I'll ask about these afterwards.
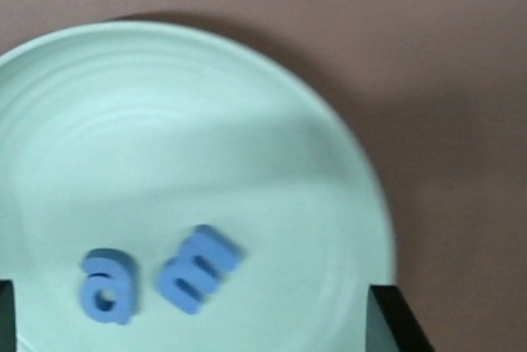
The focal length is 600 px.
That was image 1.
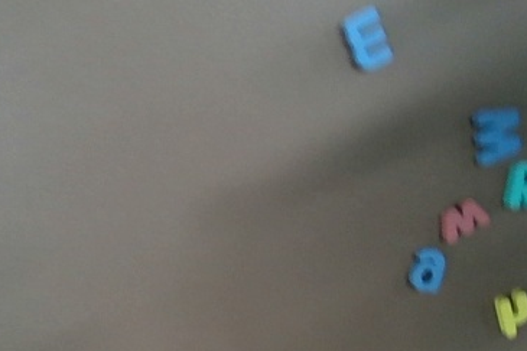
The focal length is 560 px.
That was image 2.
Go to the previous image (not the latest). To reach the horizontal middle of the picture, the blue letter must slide right.
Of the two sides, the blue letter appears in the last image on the right.
